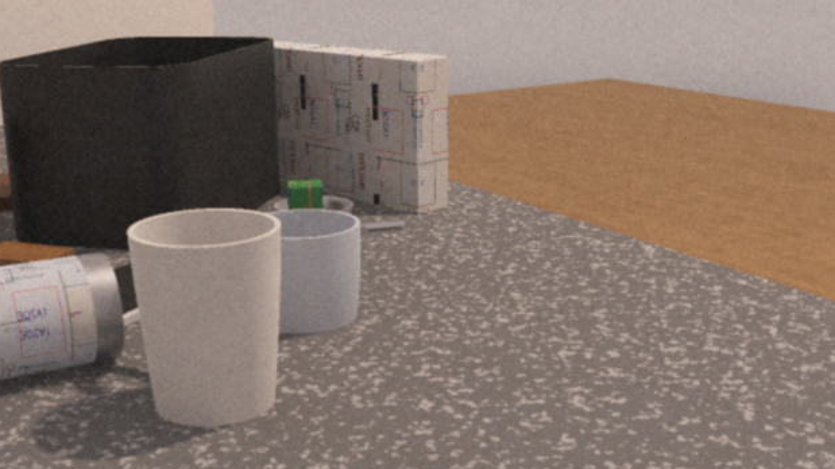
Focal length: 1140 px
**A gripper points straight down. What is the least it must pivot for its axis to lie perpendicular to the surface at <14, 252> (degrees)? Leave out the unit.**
1

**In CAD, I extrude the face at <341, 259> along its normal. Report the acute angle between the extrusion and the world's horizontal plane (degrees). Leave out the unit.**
1

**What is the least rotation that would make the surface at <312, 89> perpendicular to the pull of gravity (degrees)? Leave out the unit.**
90

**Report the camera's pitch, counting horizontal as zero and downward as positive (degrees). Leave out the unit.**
15

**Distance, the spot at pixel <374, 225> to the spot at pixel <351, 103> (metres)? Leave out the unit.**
0.137

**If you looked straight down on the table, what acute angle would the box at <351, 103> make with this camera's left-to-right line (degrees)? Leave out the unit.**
45

